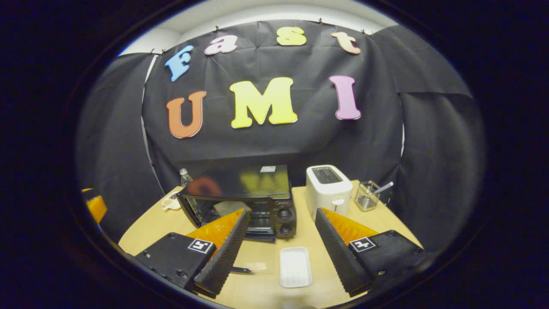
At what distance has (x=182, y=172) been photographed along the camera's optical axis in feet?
1.495

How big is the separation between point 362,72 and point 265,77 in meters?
0.585

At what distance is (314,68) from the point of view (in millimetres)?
591

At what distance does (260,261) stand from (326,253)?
0.180m

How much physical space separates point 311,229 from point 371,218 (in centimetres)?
22.8

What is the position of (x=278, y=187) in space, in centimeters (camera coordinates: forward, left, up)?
(34.8, -0.5, -8.7)

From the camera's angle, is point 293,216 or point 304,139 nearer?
point 293,216

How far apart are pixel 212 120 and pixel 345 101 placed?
2.403ft

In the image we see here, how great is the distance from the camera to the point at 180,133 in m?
0.690

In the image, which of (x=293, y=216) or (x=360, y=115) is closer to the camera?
(x=293, y=216)

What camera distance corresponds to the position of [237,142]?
710 millimetres

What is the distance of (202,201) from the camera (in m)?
0.400

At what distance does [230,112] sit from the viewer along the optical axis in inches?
26.52

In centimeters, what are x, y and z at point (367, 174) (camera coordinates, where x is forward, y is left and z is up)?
(71.0, -55.9, -11.8)

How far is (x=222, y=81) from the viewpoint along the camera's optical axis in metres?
0.635

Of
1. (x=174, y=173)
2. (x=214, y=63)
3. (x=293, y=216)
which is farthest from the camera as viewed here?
(x=174, y=173)

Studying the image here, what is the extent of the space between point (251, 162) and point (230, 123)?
0.849 ft

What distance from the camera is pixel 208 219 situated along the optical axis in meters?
0.386

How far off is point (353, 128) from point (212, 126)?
771 mm

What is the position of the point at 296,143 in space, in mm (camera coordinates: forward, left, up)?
(694, -102, 83)

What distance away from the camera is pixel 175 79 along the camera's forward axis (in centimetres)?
59.2

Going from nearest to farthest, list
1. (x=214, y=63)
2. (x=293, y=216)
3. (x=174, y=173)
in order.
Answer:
1. (x=293, y=216)
2. (x=214, y=63)
3. (x=174, y=173)

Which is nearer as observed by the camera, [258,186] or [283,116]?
[258,186]
